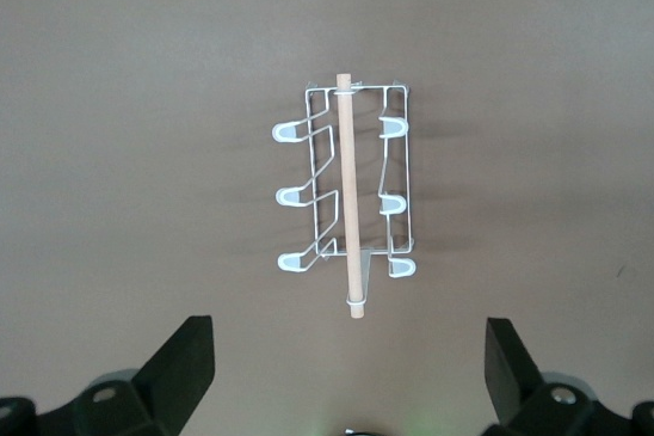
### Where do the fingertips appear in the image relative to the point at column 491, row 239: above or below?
below

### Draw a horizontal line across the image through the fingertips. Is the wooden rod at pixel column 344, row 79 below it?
no

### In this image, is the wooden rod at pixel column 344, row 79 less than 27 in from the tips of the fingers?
yes

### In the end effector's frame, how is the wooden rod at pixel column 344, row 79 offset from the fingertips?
0.9 in to the left, 4.9 in up and 11.3 in forward

